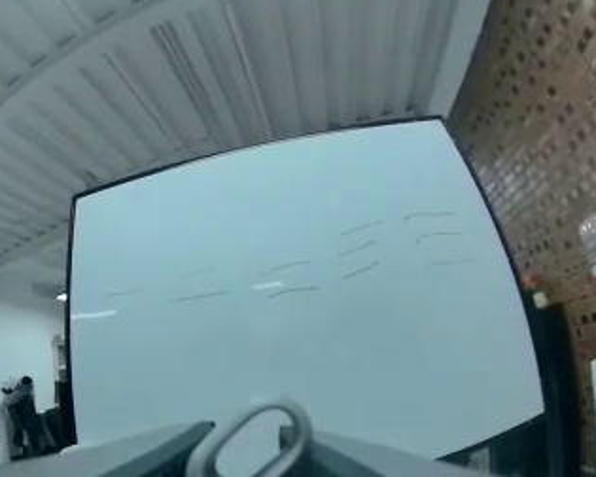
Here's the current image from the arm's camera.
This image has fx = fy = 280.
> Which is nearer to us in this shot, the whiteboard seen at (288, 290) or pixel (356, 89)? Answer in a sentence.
Of pixel (356, 89) and the whiteboard seen at (288, 290), the one nearer the lens is the whiteboard seen at (288, 290).
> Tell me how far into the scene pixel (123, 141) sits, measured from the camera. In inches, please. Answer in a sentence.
From the lens, pixel (123, 141) is about 79.2 inches away.
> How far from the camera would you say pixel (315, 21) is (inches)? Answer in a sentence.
The camera sees pixel (315, 21) at a depth of 63.8 inches.
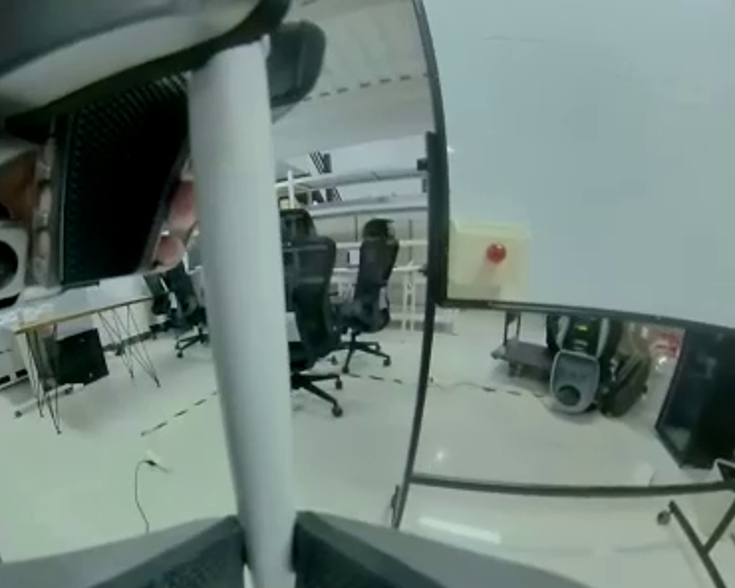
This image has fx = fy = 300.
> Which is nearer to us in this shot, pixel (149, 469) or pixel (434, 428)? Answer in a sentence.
Of pixel (434, 428) and pixel (149, 469), the one nearer the lens is pixel (149, 469).
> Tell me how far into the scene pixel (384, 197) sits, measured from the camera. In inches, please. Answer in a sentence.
From the lens, pixel (384, 197) is about 149.2 inches away.
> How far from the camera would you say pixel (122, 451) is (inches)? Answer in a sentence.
The camera sees pixel (122, 451) at a depth of 41.6 inches.
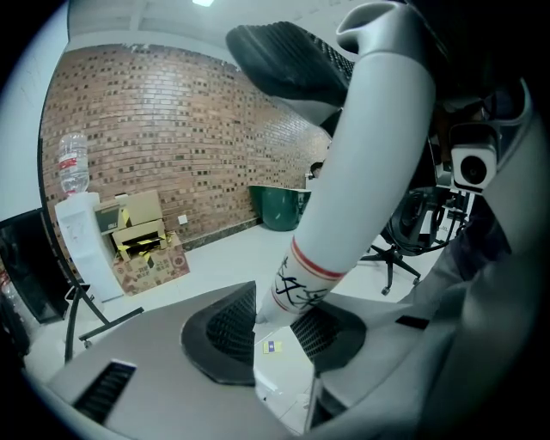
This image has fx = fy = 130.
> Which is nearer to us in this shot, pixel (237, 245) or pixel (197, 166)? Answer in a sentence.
Of pixel (197, 166) and pixel (237, 245), the one nearer the lens is pixel (197, 166).
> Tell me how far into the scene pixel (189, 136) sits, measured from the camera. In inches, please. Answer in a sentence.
From the lens, pixel (189, 136) is about 45.1 inches away.
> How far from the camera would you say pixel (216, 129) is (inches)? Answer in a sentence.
The camera sees pixel (216, 129) at a depth of 53.2 inches.
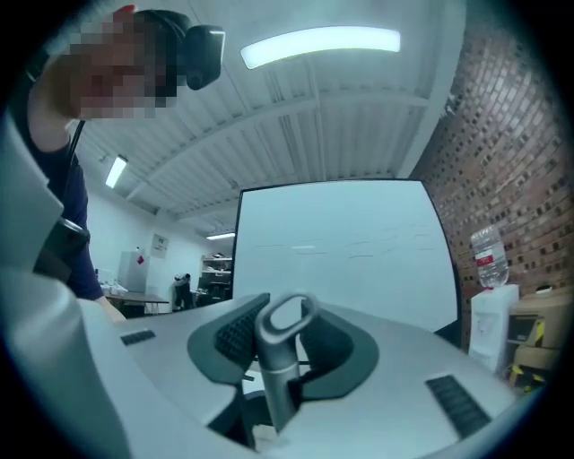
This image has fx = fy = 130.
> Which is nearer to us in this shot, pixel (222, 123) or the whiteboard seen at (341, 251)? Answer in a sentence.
Of the whiteboard seen at (341, 251) and pixel (222, 123), the one nearer the lens is the whiteboard seen at (341, 251).
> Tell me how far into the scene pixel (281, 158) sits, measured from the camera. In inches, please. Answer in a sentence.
From the lens, pixel (281, 158) is about 78.8 inches away.
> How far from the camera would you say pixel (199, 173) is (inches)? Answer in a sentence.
The camera sees pixel (199, 173) at a depth of 84.0 inches.
